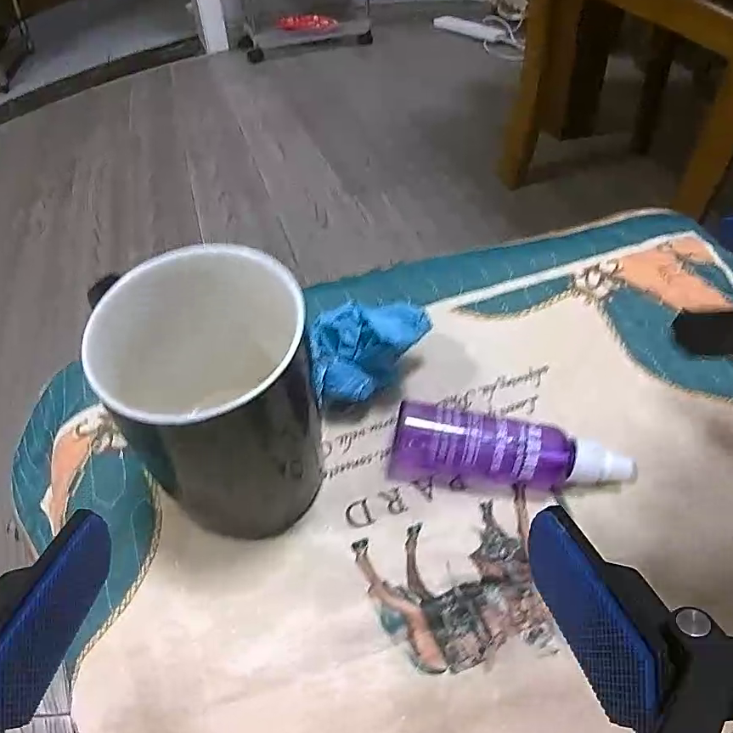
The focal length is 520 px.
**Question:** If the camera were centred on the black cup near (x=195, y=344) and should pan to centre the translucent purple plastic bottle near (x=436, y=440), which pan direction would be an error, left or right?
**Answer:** left

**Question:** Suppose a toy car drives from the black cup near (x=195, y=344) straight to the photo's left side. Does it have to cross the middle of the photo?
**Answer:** no

